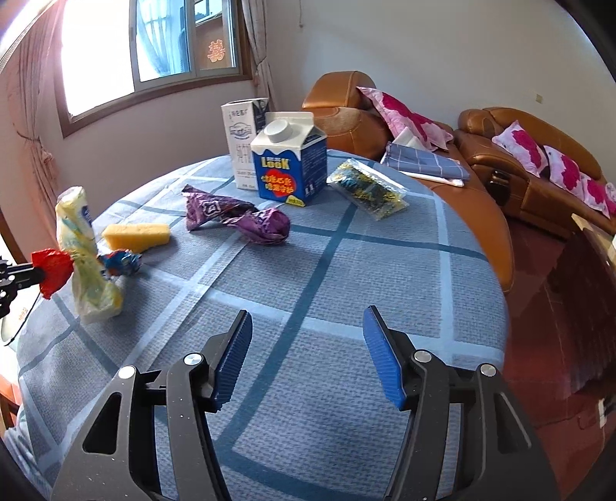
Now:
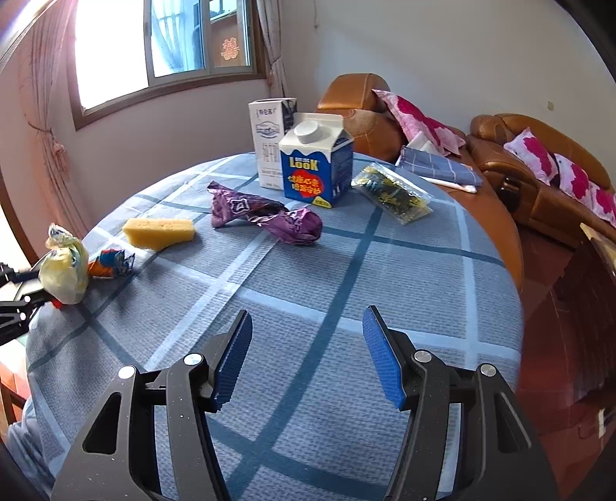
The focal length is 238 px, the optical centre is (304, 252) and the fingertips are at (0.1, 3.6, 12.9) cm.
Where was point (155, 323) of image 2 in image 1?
[130, 325]
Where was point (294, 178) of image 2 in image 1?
[267, 178]
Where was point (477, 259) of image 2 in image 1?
[455, 253]
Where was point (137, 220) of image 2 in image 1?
[116, 225]
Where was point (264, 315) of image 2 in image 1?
[230, 315]
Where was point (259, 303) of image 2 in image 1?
[226, 303]
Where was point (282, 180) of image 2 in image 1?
[255, 180]
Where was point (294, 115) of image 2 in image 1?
[265, 114]
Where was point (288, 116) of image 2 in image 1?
[259, 116]
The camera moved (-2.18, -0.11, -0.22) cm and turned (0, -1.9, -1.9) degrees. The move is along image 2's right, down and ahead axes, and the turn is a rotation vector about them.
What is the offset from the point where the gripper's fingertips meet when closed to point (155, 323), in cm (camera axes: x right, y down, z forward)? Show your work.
Match in image 1: (130, 325)
Lens distortion: too large to triangulate
Depth by eye ≈ 16.8 cm
Right of the camera ≈ -12.8 cm
Down from the camera ≈ 6.0 cm
From the fingertips = (right, down, depth) - fingertips = (-12.8, 6.0, 16.8) - (0.1, 3.6, 12.9) = (-12.9, 2.4, 3.9) cm
Is that point where the fingertips would close? no
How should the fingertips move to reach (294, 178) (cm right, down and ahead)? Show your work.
Match in image 1: (267, 178)
Lens distortion: too large to triangulate
Depth by eye ≈ 29.4 cm
Right of the camera ≈ -1.3 cm
Down from the camera ≈ -9.5 cm
From the fingertips = (right, down, depth) - fingertips = (-1.3, -9.5, 29.4) - (0.1, 3.6, 12.9) = (-1.4, -13.1, 16.5) cm
Is that point where the fingertips would close? no
